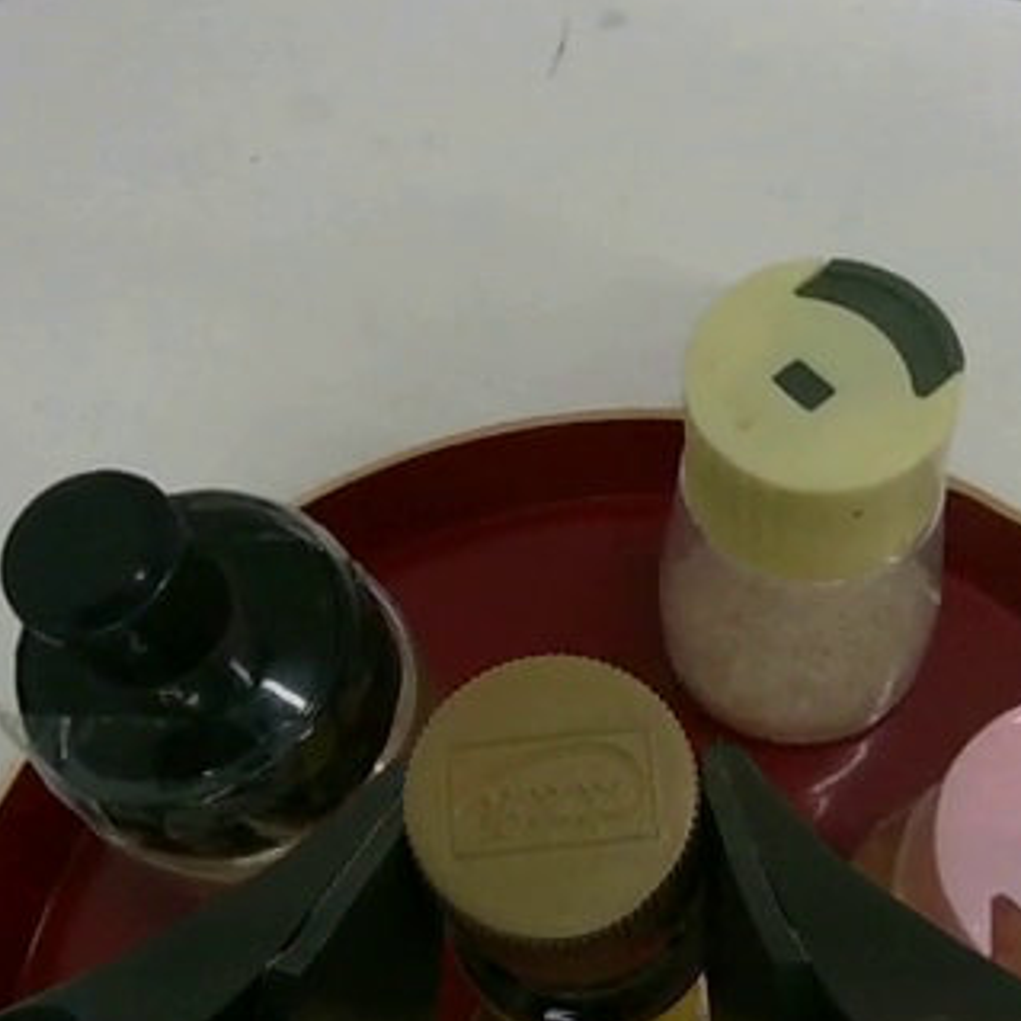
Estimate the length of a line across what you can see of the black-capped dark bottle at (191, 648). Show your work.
Real size ≈ 5.7 cm
Opposite edges: (39, 777), (328, 533)
Apparent size = √((328 − 39)² + (777 − 533)²) = 378 px
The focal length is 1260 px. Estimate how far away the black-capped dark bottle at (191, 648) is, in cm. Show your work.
Depth = focal length × real size ÷ apparent size = 1260 × 5.7 ÷ 378 = 19.0 cm
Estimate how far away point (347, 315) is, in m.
0.358
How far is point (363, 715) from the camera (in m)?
0.199
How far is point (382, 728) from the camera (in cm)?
20.4
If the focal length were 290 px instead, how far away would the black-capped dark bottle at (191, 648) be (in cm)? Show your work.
Depth = focal length × real size ÷ apparent size = 290 × 5.7 ÷ 378 = 4.4 cm
